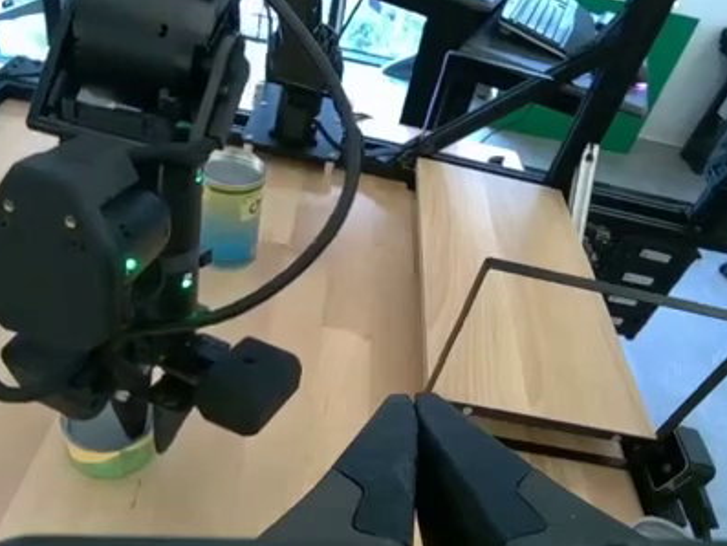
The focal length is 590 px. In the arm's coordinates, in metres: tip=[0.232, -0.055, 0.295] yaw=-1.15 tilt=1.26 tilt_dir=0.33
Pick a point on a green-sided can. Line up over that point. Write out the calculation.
Green-sided can: pixel (112, 449)
Spot straight below the gripper: below the image
Offset right in the image ≈ -0.105 m
Offset up in the image ≈ 0.179 m
Image right, in the arm's axes = (cos(yaw), sin(yaw)) = (cos(-1.15), sin(-1.15)) = (0.408, -0.913)
Image up, in the arm's axes = (-sin(yaw), cos(yaw)) = (0.913, 0.408)
Move = offset right × image right + offset up × image up = -0.105 × (0.408, -0.913) + 0.179 × (0.913, 0.408) = (0.121, 0.169) m
Goal = tip + move = (0.232, -0.055) + (0.121, 0.169) = (0.353, 0.114) m
Distance to move = √(0.121² + 0.169²) = 0.208 m
Already lined up (within 0.02 m)? 0.208 ≥ 0.02, so no
